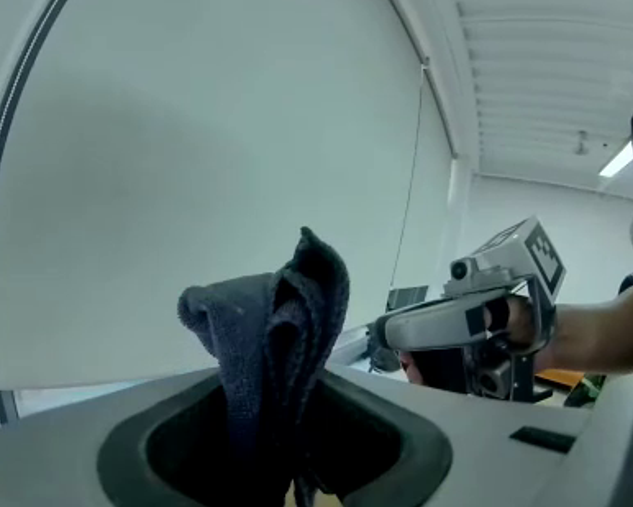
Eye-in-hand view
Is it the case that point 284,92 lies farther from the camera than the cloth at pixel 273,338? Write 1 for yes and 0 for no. 1
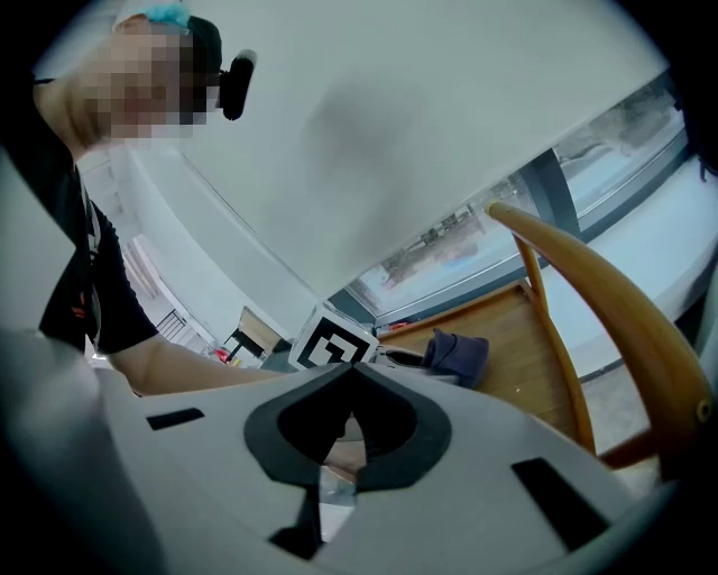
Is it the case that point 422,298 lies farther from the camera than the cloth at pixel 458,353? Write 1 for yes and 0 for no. 1
